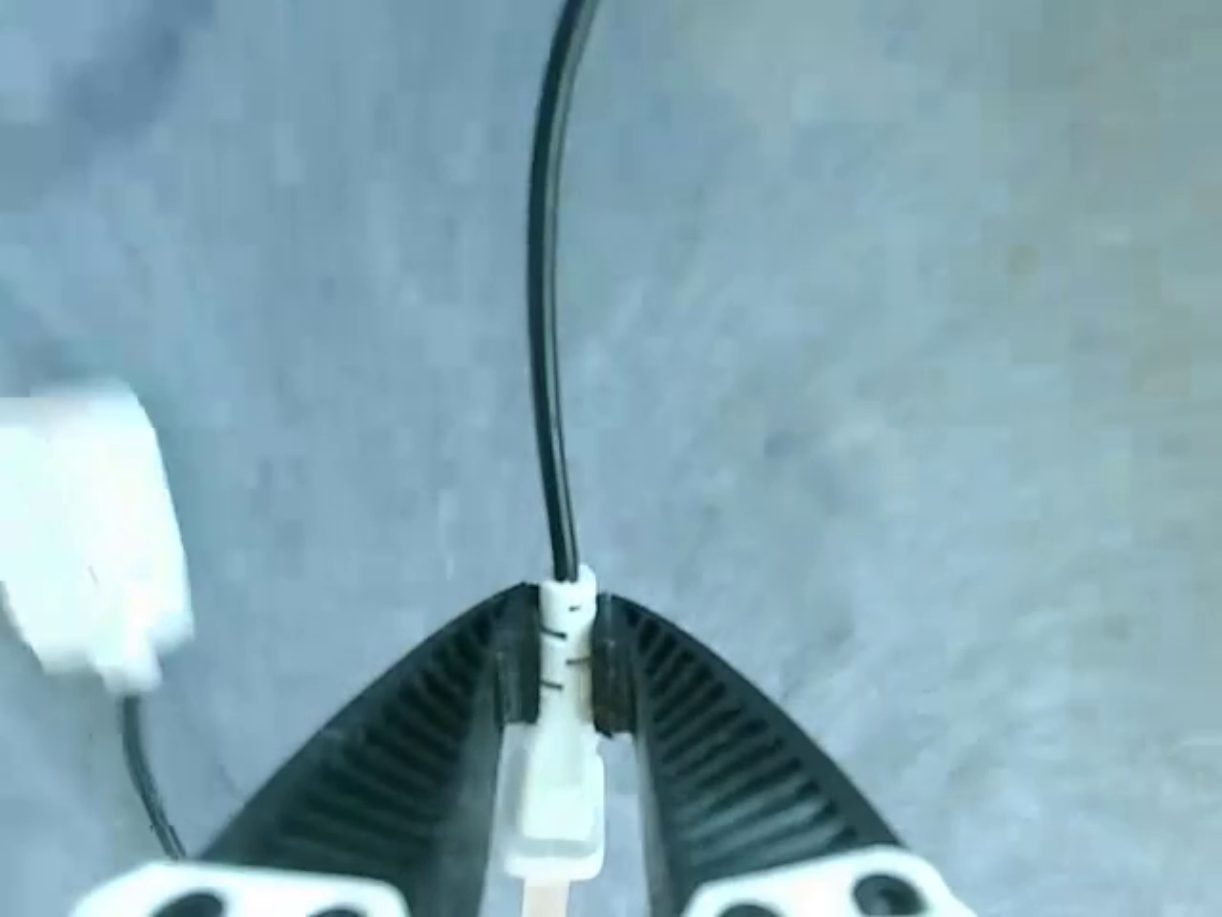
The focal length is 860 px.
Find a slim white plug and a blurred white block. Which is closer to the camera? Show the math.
Slim white plug: pixel (554, 767), depth ~ 13.0 cm
Blurred white block: pixel (86, 554), depth ~ 16.8 cm
Compare the depths: 13.0 < 16.8
Closer to the camera: slim white plug
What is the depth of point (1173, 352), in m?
0.20
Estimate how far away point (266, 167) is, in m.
0.17
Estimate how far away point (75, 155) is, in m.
0.16
